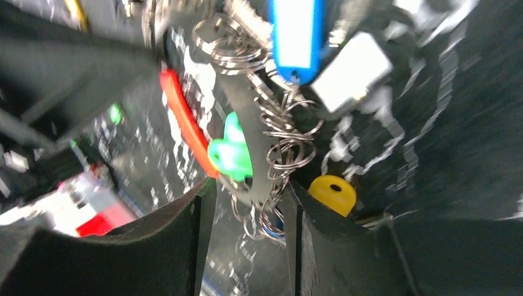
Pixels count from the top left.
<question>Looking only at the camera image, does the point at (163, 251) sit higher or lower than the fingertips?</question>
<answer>lower</answer>
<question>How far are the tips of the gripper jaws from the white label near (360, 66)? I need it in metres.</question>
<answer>0.084</answer>
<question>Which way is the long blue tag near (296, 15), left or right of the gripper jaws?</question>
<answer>right</answer>
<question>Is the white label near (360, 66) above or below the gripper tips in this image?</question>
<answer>above</answer>
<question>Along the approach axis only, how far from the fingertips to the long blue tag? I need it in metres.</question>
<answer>0.016</answer>
